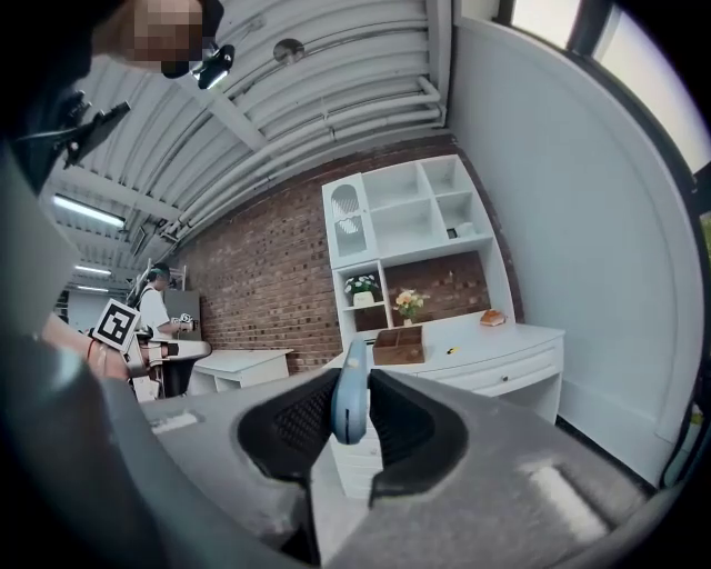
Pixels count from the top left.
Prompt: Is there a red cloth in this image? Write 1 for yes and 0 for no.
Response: 0

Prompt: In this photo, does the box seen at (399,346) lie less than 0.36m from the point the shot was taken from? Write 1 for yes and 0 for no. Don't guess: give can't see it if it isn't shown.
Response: 0

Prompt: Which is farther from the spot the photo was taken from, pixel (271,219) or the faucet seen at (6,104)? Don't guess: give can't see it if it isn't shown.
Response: can't see it

